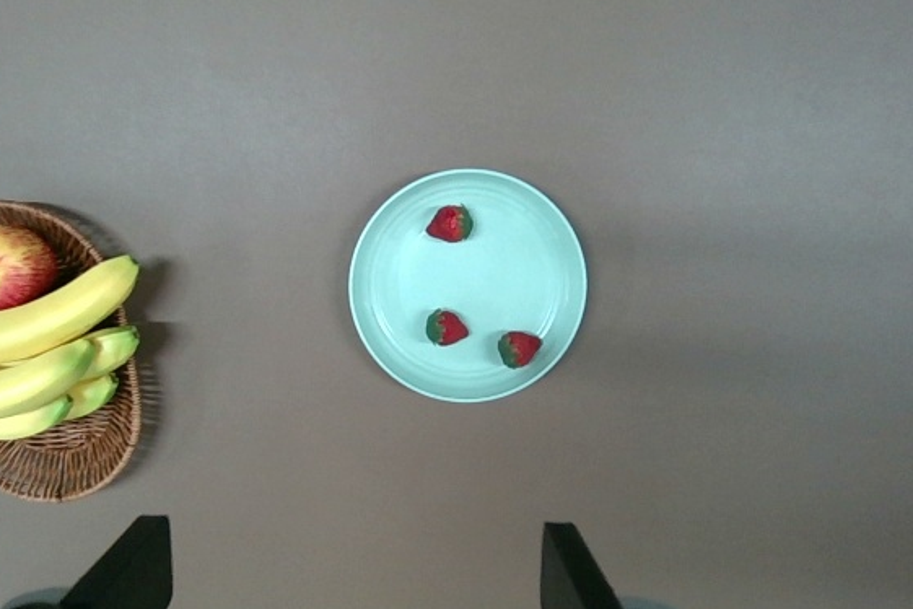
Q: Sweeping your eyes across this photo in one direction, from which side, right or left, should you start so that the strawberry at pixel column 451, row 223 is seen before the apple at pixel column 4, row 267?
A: right
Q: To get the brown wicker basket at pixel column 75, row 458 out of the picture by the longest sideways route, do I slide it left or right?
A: right
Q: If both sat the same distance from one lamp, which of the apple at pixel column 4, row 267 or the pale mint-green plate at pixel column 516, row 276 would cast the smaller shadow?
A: the apple
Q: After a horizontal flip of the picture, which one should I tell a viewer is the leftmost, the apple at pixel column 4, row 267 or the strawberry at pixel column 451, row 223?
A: the strawberry
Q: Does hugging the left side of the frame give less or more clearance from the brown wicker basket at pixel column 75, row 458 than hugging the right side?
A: less
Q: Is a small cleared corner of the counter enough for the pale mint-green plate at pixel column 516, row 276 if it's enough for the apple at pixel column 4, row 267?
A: no
